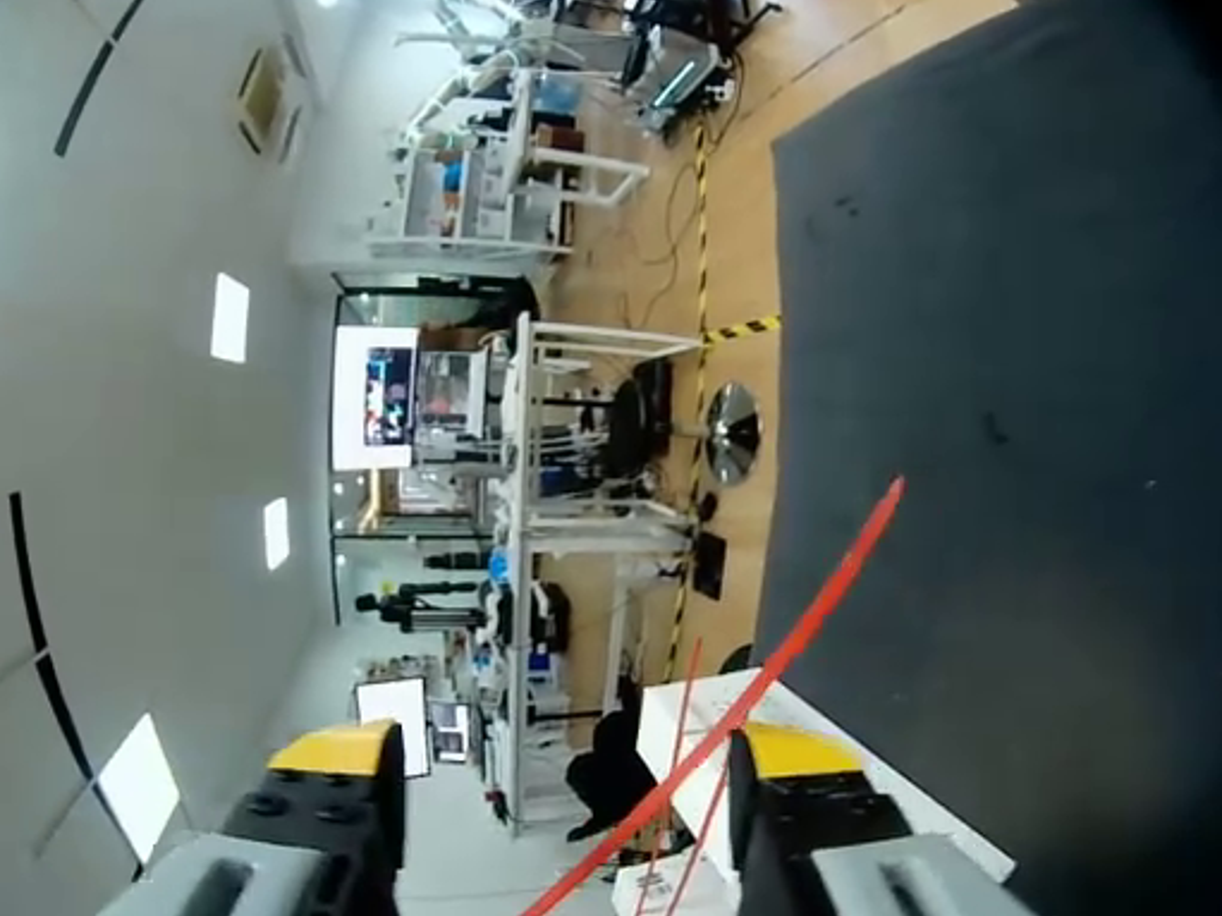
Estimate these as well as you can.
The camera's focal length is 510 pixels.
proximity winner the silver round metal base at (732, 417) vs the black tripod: The silver round metal base.
